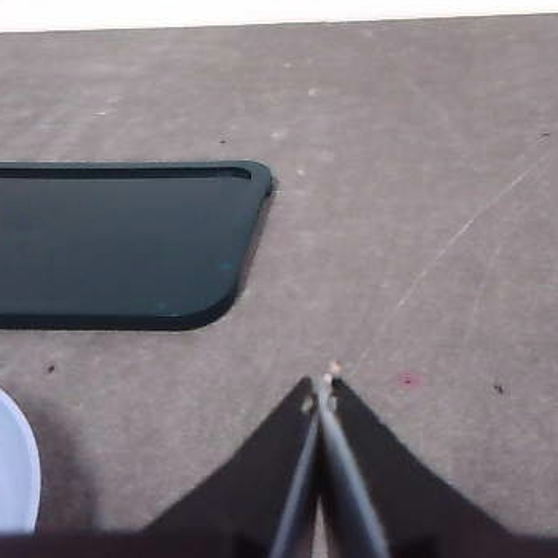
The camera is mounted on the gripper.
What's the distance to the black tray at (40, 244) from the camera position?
around 40.5 cm

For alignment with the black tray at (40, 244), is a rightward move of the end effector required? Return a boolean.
false

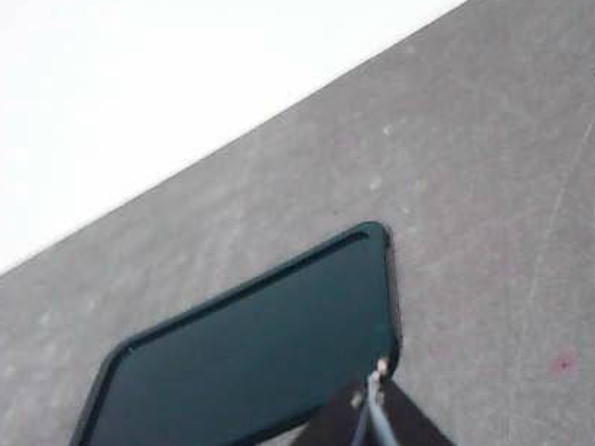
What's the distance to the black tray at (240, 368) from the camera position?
around 45.5 cm

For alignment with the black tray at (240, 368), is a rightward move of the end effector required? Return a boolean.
false

